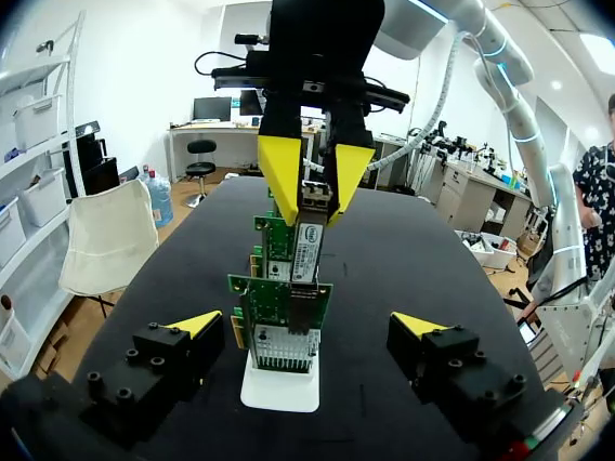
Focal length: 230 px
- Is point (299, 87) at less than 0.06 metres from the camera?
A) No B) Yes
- A
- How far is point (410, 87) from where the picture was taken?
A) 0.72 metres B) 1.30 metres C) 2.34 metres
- C
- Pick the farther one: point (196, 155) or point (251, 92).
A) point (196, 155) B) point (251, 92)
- A
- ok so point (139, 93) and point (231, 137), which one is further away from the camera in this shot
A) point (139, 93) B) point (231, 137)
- B
